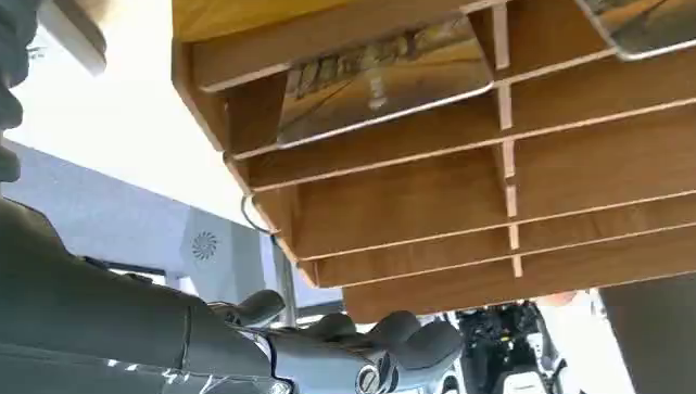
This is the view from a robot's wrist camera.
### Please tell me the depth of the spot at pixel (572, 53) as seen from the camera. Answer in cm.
14.2

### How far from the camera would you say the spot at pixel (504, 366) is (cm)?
197.6

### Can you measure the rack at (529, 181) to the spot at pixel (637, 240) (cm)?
7.3

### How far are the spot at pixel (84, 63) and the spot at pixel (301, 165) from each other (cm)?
10.2

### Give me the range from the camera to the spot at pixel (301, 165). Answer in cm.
18.1

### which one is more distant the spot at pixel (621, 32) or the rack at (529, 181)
rack at (529, 181)

